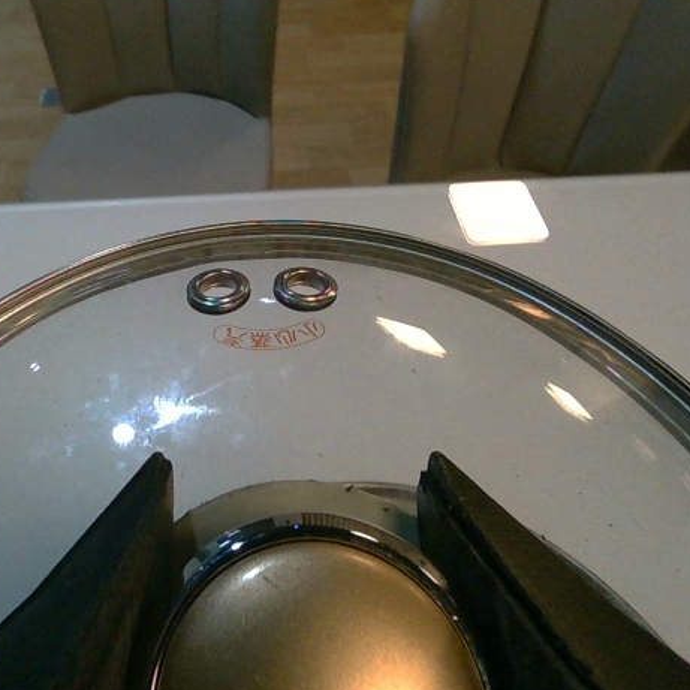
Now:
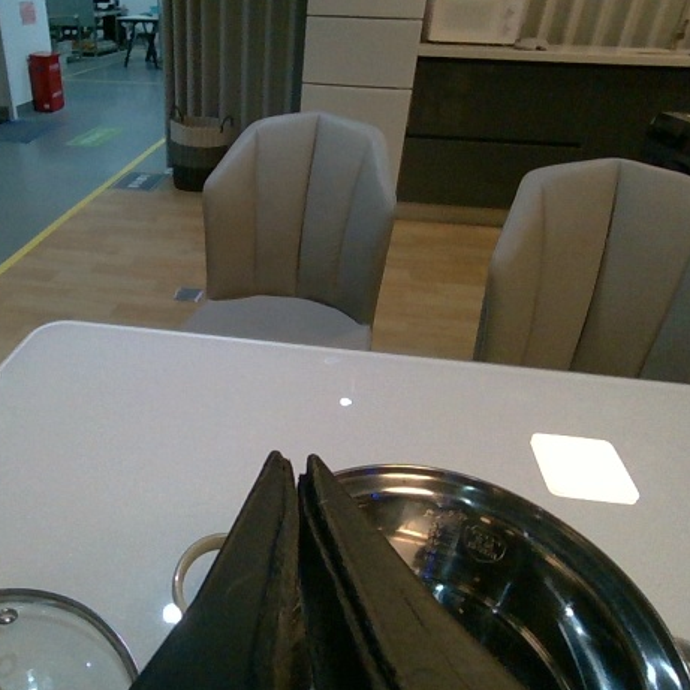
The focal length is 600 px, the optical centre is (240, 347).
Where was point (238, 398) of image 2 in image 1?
hidden
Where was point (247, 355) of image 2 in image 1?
[105, 221]
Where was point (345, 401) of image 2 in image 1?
hidden
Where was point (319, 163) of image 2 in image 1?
out of view
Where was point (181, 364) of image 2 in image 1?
[17, 252]
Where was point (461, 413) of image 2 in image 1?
hidden
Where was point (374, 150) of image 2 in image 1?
out of view
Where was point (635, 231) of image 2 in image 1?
out of view
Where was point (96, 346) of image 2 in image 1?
out of view
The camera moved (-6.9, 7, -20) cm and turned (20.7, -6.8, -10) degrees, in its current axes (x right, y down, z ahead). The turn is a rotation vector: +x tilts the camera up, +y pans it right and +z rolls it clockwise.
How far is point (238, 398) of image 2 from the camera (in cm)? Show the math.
In image 1: hidden, so can't triangulate
Depth by eye ≈ 73.9 cm
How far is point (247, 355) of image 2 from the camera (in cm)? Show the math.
In image 1: (105, 221)
Lens distortion: small
Without the rotation = (105, 221) rotated by (-20.7, 6.8, 10) degrees = (184, 425)
Shift in y = 425 − 355 = 70 px
Pixels from centre = 425 − 347 = 78 px
Depth = (focal length × move down − pixels from centre × move ahead) / shift = (600 × 7 − 78 × (-20)) / 70 = (4200 − (-1560)) / 70 = 5760 / 70 = 82.3 cm
